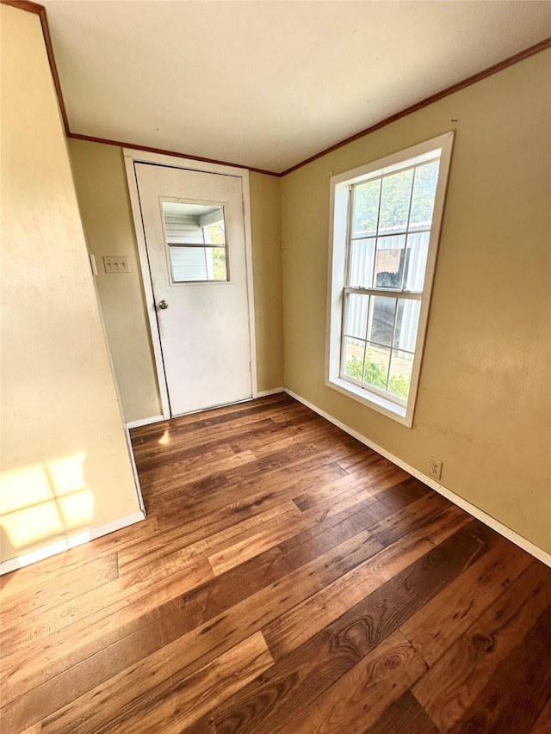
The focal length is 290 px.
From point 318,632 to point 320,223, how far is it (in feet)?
8.38

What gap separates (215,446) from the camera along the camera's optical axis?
2371 mm

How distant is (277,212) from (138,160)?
124cm

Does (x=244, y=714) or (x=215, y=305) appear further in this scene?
(x=215, y=305)

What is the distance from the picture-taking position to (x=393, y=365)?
2105 mm

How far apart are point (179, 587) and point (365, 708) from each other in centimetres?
82

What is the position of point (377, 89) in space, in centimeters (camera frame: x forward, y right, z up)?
(148, 52, 141)

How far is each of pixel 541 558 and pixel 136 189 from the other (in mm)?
3337

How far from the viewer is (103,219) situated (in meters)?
2.18

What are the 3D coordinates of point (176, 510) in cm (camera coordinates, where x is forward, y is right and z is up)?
(175, -59, -86)

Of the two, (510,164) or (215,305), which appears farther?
(215,305)

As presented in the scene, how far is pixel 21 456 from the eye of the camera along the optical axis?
133cm

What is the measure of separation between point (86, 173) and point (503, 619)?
3385 millimetres

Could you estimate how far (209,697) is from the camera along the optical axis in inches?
38.6

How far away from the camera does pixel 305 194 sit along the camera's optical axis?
2531 mm

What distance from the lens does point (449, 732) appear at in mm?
902

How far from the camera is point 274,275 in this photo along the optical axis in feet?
9.85

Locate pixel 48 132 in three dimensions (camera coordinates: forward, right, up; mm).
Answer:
(1121, -866, 897)

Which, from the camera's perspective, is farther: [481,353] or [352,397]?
[352,397]

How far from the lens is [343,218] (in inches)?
89.7

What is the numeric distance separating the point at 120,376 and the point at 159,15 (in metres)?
2.16

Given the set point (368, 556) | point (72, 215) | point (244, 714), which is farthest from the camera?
point (368, 556)

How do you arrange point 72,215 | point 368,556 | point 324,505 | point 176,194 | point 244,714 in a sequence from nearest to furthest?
point 244,714
point 72,215
point 368,556
point 324,505
point 176,194
